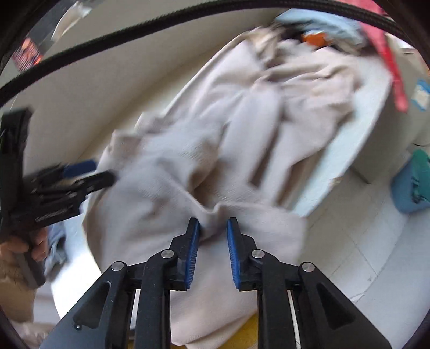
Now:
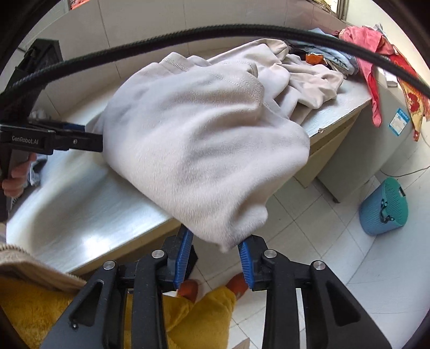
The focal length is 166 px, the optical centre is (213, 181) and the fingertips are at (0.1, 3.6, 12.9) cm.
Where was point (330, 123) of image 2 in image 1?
[346, 160]
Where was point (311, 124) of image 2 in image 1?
[320, 177]
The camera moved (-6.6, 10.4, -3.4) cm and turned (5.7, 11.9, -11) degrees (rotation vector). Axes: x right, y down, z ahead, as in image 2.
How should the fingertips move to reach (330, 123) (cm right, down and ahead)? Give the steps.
Same point in image 1: (346, 160)
Lens distortion: too large to triangulate
Depth ≈ 19.0 cm
Right of the camera ≈ 17.3 cm
Down from the camera ≈ -8.6 cm
Offset = (right, down, depth) - fingertips = (17.3, -8.6, 19.0) - (0.1, 3.6, 12.9) = (17.2, -12.2, 6.1) cm
Would closing now pinch that exact spot? no
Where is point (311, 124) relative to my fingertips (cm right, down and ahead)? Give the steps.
Same point in image 1: (320, 177)
Lens distortion: too large to triangulate
Depth ≈ 18.6 cm
Right of the camera ≈ 13.0 cm
Down from the camera ≈ -7.5 cm
Offset = (right, down, depth) - fingertips = (13.0, -7.5, 18.6) - (0.1, 3.6, 12.9) = (12.9, -11.1, 5.7) cm
Would closing now pinch that exact spot? no
